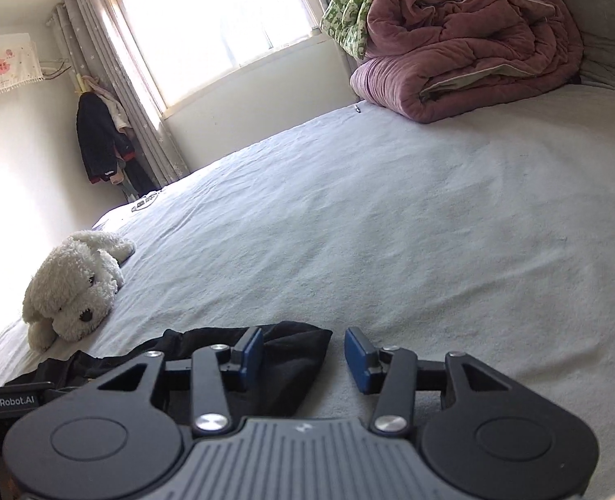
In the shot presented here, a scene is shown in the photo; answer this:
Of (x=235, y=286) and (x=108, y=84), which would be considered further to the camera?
(x=108, y=84)

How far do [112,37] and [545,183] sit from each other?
2.724 metres

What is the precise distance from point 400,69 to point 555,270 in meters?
0.487

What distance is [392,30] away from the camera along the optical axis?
1.412 ft

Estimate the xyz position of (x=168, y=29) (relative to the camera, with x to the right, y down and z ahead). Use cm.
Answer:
(-109.7, -179.1, 177.4)

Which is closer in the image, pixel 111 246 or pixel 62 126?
pixel 111 246

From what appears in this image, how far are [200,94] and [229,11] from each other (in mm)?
726

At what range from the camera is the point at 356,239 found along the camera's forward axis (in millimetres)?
236

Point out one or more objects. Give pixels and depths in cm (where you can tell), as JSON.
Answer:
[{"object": "white plush dog", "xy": [72, 288], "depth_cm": 28.9}, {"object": "window", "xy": [217, 34]}]

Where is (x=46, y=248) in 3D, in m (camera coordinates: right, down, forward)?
(-1.712, -0.028, 1.450)

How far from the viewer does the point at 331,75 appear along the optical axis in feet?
6.050

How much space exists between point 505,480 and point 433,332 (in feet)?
0.341

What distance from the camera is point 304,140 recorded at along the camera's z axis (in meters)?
0.726

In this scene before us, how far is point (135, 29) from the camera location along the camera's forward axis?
174.3 cm

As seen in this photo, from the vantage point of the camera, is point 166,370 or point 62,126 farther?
point 62,126

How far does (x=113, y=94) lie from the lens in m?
1.810

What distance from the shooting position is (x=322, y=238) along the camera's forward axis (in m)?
0.260

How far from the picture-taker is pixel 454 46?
0.405m
